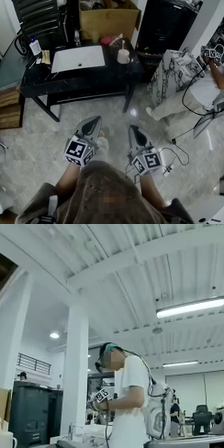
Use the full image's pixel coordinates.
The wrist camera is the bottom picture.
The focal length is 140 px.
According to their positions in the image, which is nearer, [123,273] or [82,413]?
[82,413]

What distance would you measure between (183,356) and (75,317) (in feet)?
12.912

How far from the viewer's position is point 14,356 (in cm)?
103.0

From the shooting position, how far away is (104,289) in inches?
92.64

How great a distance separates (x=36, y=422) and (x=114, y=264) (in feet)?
6.862

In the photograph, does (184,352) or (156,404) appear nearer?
(156,404)

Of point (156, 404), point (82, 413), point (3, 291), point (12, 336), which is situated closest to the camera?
point (156, 404)

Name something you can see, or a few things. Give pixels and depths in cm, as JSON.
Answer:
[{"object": "cup", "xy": [4, 441], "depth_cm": 31.9}]

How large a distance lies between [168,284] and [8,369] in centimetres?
251.1

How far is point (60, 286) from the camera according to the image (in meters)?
1.812

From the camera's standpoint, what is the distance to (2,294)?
175.3cm

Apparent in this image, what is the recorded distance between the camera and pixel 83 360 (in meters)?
1.776

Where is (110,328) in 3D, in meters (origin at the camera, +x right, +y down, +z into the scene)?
(-0.029, -0.182, 3.388)

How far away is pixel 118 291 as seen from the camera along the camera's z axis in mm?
2423

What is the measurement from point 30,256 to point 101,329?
6.429 ft

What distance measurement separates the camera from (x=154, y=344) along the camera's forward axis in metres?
4.244

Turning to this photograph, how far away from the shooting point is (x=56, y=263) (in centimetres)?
175.2

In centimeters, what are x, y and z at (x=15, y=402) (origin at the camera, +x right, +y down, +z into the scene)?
(-94.2, 64.7, 103.6)
